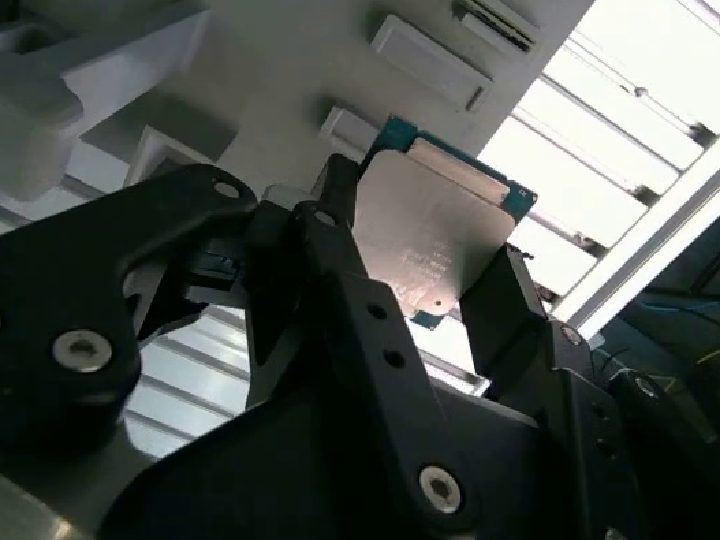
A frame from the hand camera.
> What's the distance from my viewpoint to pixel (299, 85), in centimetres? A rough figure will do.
Roughly 25 centimetres.
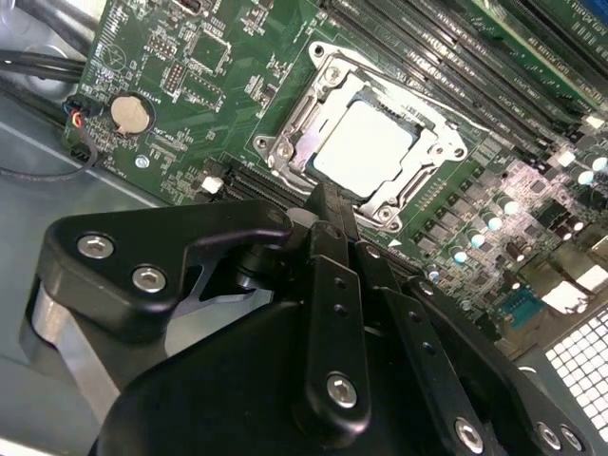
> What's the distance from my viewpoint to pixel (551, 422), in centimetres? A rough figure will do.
Roughly 8 centimetres.
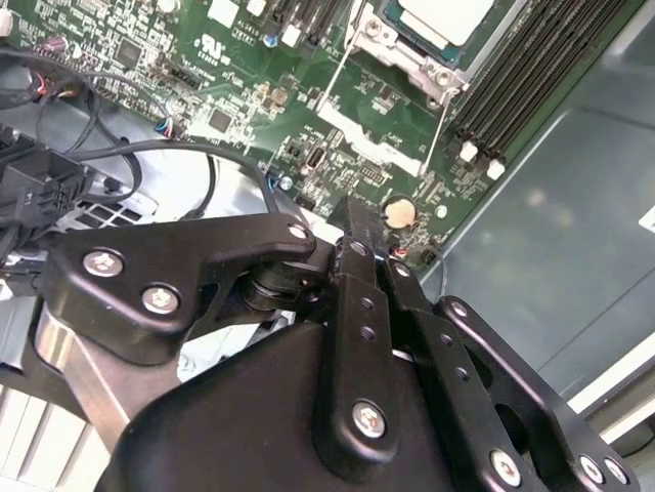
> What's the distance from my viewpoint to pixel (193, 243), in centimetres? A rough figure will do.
Roughly 9 centimetres.
